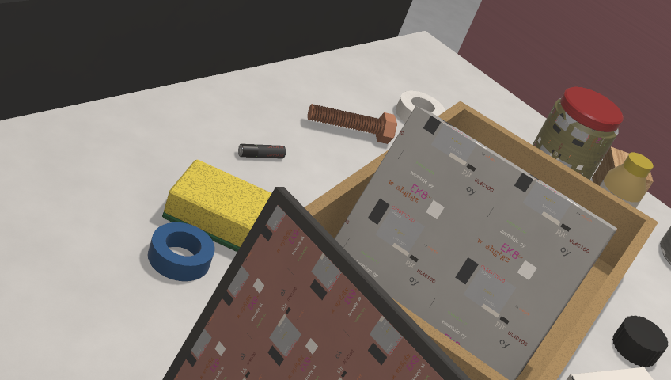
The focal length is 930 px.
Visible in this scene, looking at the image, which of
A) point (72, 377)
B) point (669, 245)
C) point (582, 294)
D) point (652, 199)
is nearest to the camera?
point (72, 377)

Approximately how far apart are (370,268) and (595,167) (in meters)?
0.425

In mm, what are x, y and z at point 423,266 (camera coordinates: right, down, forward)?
(79, 68, 830)

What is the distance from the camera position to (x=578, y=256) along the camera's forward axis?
786mm

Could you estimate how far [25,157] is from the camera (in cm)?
87.3

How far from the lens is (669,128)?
1.338 m

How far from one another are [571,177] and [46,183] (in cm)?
56.0

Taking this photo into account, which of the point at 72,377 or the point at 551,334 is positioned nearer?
the point at 72,377

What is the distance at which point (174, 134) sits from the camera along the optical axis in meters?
0.979

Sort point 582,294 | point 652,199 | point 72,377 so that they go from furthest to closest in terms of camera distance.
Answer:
point 652,199 > point 582,294 > point 72,377

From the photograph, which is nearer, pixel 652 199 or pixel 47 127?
pixel 47 127

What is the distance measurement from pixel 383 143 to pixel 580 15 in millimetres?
468

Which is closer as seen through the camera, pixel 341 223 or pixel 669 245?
pixel 341 223

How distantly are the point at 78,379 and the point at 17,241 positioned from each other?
15.4cm

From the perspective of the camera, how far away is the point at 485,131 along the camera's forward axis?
1.070 m

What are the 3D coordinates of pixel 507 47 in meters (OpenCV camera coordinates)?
(0.275, -0.227, 1.483)

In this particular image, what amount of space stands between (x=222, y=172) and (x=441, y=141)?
0.711 feet

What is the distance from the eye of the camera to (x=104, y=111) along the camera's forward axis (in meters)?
0.972

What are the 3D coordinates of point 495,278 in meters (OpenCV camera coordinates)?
(0.140, 0.077, 0.808)

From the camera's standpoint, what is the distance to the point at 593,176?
1200mm

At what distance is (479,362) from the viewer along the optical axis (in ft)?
2.427

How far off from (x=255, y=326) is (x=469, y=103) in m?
0.713

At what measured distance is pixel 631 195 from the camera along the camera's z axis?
1050mm
